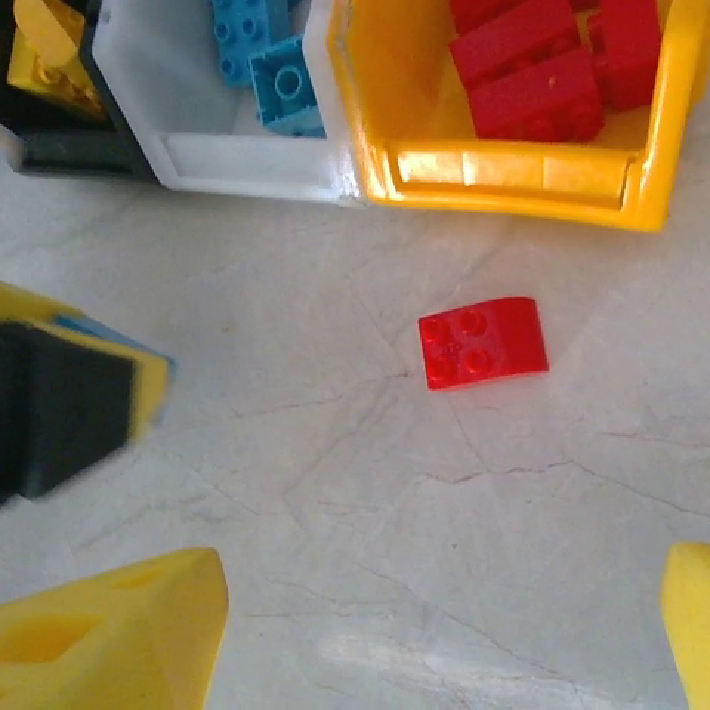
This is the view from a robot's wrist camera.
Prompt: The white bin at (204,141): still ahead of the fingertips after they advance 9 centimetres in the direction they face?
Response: yes

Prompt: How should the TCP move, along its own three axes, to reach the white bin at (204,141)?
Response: In the end effector's frame, the offset from the fingertips to the white bin at (204,141) is 10.7 centimetres to the left, 4.4 centimetres up and 21.2 centimetres forward.

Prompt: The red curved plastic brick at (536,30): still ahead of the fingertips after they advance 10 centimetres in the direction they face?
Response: yes

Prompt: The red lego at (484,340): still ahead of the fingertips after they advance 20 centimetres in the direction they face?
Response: no

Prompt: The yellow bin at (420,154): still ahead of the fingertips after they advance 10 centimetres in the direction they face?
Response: yes

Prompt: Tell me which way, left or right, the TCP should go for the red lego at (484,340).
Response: Pretty sure it's right.

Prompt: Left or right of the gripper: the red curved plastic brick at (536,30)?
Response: Going by the photo, right.

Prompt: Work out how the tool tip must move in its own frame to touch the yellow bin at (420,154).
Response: The gripper should go 0.7 centimetres to the left, 4.4 centimetres up and 16.7 centimetres forward.

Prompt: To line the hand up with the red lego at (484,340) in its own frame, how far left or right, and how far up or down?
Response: The in-plane displacement from the gripper axis to the red lego at (484,340) amounts to 1.9 centimetres to the right and 2.5 centimetres down.

